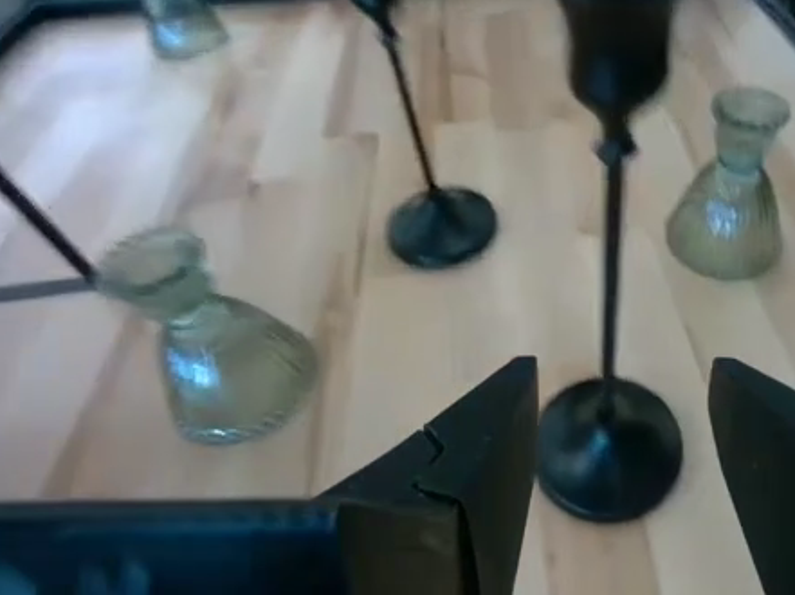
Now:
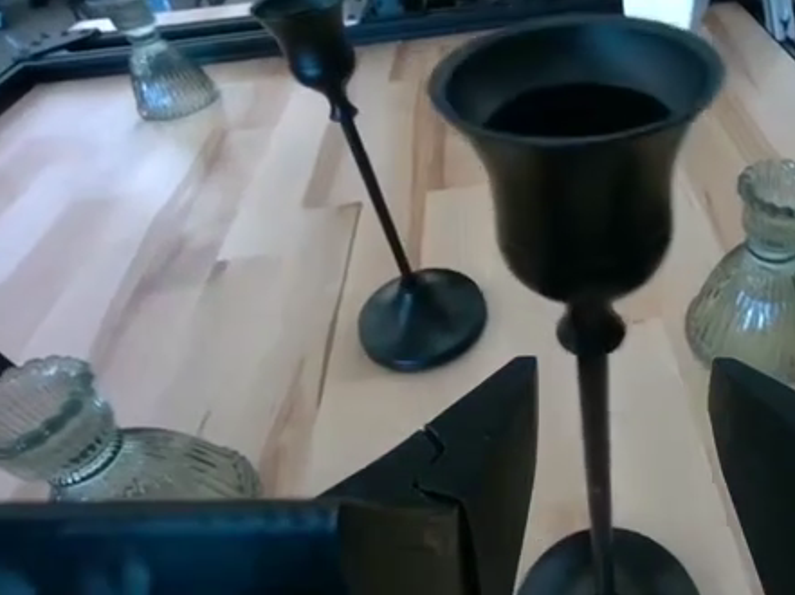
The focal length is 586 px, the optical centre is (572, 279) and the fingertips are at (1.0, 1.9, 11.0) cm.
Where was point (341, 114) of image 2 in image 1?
[388, 39]
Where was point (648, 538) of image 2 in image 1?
[641, 386]
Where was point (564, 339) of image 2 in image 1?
[602, 155]
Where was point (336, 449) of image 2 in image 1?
[376, 330]
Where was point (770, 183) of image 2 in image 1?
[737, 103]
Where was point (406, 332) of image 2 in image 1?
[429, 235]
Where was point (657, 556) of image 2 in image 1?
[647, 396]
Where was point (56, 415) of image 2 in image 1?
[169, 275]
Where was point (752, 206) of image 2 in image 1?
[722, 123]
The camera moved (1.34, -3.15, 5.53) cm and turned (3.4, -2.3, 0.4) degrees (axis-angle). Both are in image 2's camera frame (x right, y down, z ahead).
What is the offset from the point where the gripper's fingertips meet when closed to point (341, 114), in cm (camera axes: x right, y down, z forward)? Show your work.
Same point in image 1: (388, 39)
Lens distortion: small
Corrected for the turn = (388, 39) rotated by (-3.4, 2.3, -0.4) degrees = (416, 82)
Disparity in x = 416 − 341 = 75 px
Pixels from centre = 416 − 572 = -156 px
Depth = (focal length × move right − pixels from centre × move ahead) / disparity = (586 × 1.34 − (-156) × 5.53) / 75 = (785.24 − (-862.68)) / 75 = 1647.92 / 75 = 22.0 cm
Right of the camera = (x − centre x) × depth / focal length = (341 − 572) × 22.0 / 586 = -8.7 cm
Down from the camera = (y − centre y) × depth / focal length = (114 − 279) × 22.0 / 586 = -6.2 cm
Offset = (right, down, depth) − fingertips = (-8.7, -6.2, 22.0) − (1.0, 1.9, 11.0) = (-9.7, -8.1, 11.0) cm
Is that point where the fingertips would close? no
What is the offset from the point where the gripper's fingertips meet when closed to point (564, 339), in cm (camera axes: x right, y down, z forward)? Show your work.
Same point in image 1: (602, 155)
Lens distortion: small
Corrected for the turn = (602, 155) rotated by (-3.4, 2.3, -0.4) degrees = (624, 190)
Disparity in y = 190 − 339 = -149 px
Pixels from centre = 190 − 279 = -89 px
Depth = (focal length × move down − pixels from centre × move ahead) / disparity = (586 × (-3.15) − (-89) × 5.53) / (-149) = (-1845.9 − (-492.17)) / (-149) = -1353.73 / (-149) = 9.1 cm
Right of the camera = (x − centre x) × depth / focal length = (564 − 572) × 9.1 / 586 = -0.1 cm
Down from the camera = (y − centre y) × depth / focal length = (339 − 279) × 9.1 / 586 = 0.9 cm
Offset = (right, down, depth) − fingertips = (-0.1, 0.9, 9.1) − (1.0, 1.9, 11.0) = (-1.1, -1.0, -1.9) cm
Is that point where the fingertips would close? maybe
